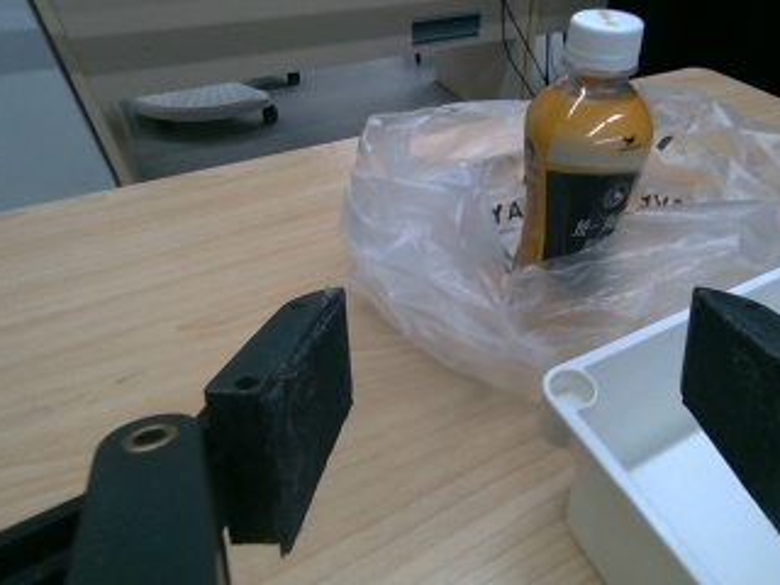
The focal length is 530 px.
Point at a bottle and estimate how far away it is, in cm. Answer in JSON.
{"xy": [586, 120], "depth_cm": 22.0}
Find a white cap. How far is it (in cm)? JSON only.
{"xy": [605, 30], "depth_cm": 20.5}
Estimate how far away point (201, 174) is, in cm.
43.3
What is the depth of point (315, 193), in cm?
41.5
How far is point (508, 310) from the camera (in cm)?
20.7
